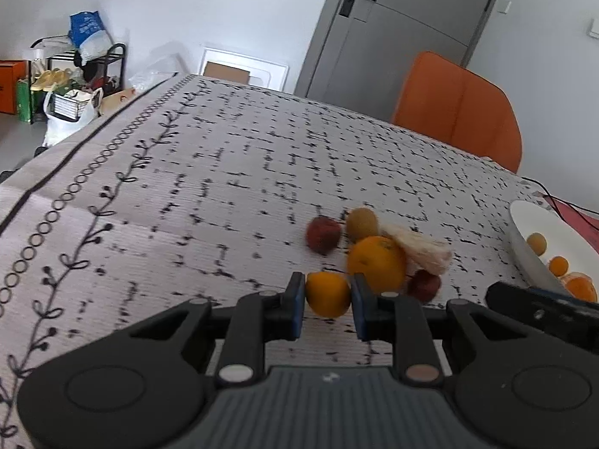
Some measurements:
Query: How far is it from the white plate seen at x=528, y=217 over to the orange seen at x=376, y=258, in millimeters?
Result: The distance is about 274 mm.
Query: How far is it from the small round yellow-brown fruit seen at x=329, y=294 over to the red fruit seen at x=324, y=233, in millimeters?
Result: The distance is about 85 mm.
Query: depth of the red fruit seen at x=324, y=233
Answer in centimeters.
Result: Looks like 21.1 cm.
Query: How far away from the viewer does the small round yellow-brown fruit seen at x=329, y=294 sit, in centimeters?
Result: It's about 12.8 cm away.
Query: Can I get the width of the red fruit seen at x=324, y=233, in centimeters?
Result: Roughly 2.3 cm.
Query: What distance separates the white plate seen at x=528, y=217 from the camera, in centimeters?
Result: Approximately 34.7 cm.
